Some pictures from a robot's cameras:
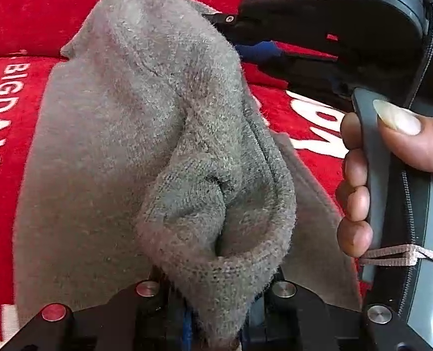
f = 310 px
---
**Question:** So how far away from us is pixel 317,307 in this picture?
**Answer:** Looks like 2.9 in.

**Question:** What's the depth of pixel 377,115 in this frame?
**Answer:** Estimated at 4.5 in.

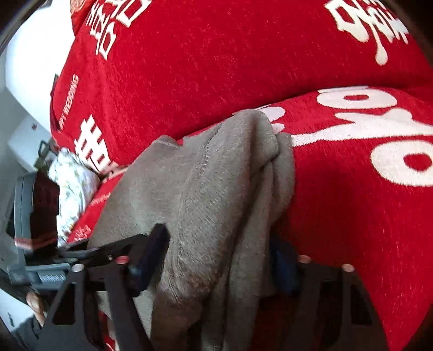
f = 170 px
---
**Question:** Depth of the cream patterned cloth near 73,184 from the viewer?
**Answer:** Roughly 21.5 in.

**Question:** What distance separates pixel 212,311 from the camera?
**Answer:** Maybe 2.8 in.

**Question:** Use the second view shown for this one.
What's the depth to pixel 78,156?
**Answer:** The depth is 24.8 in.

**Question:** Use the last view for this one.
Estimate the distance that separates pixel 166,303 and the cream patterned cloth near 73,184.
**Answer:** roughly 29.9 in

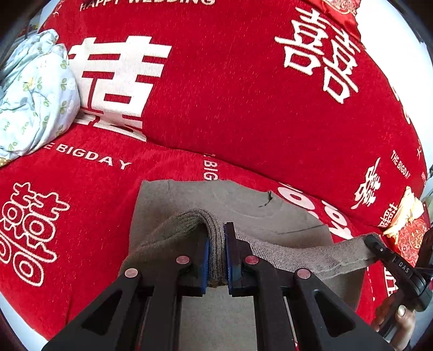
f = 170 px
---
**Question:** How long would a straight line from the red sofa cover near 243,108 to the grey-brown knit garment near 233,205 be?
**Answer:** The distance is about 8.1 in.

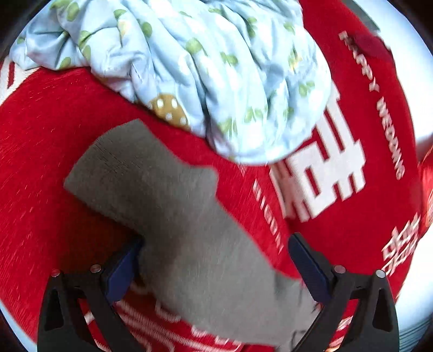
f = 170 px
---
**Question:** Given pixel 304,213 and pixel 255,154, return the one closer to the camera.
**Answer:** It looks like pixel 255,154 is nearer.

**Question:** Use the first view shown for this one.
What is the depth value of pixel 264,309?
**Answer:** Approximately 3.2 in.

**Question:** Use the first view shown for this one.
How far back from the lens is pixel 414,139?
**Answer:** Pixel 414,139 sits about 3.8 in away.

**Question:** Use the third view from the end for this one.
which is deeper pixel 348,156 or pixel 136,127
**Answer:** Pixel 136,127 is more distant.

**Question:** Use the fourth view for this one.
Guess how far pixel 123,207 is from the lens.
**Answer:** It's roughly 3.6 in from the lens.

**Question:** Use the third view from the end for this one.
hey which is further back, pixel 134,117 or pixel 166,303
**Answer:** Pixel 134,117 is deeper.

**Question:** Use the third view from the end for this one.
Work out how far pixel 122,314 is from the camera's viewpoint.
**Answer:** Looks like 1.7 in.

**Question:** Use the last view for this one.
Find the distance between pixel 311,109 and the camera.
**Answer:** Looks like 8.9 in.

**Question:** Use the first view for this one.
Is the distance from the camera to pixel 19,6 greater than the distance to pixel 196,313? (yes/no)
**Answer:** Yes

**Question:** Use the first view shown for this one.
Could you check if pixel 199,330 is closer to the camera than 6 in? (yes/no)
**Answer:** Yes

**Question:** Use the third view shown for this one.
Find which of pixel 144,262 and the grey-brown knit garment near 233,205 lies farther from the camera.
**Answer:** The grey-brown knit garment near 233,205, I'd say.

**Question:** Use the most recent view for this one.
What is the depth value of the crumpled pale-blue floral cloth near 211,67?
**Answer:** Roughly 4.9 in from the viewpoint.

